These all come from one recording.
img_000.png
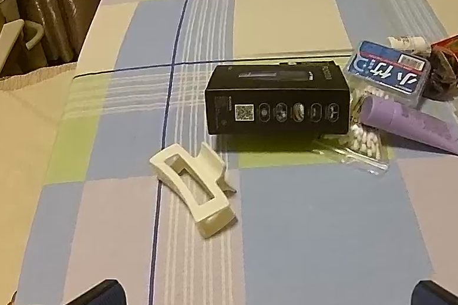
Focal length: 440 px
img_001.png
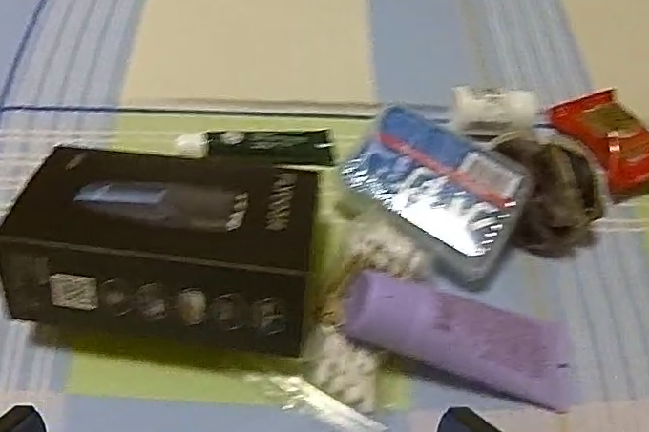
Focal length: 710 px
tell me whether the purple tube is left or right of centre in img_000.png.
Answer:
Right
